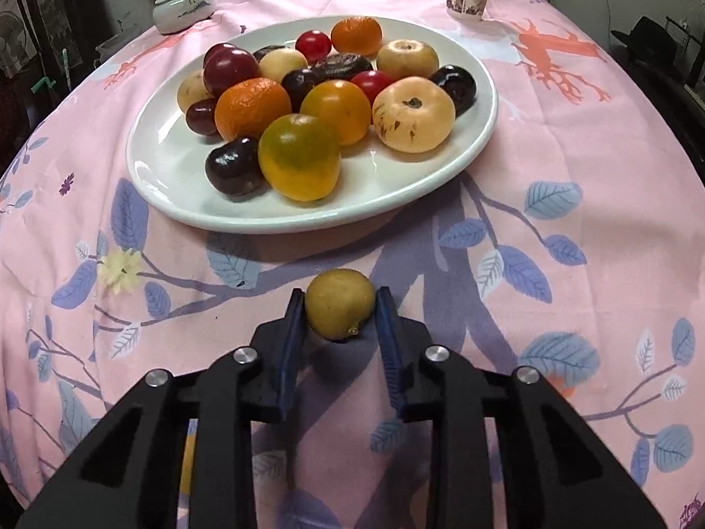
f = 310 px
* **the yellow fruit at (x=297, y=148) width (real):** 1.5 in
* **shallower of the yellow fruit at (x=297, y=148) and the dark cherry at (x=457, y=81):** the yellow fruit
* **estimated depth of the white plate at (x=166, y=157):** 7.2 in
